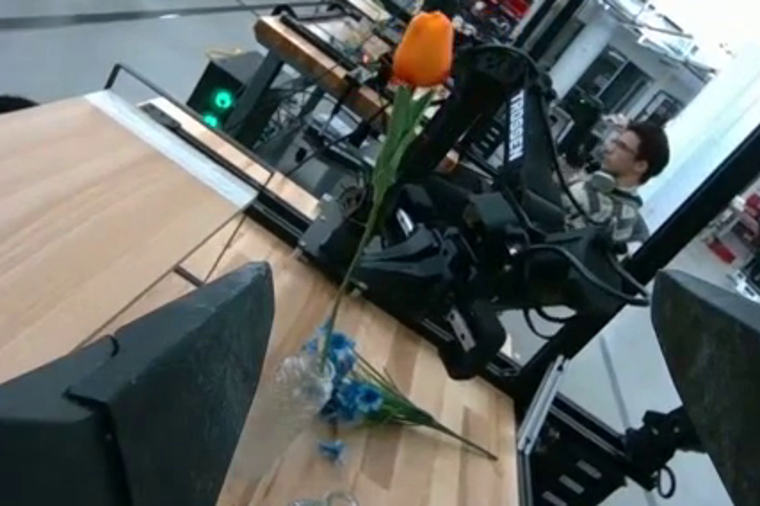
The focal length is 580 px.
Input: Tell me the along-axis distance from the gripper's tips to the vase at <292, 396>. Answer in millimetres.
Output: 316
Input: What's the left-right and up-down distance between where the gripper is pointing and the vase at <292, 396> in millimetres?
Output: left by 122 / down by 280
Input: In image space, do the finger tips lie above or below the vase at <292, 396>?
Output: above
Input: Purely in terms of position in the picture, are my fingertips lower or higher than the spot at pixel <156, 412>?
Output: higher
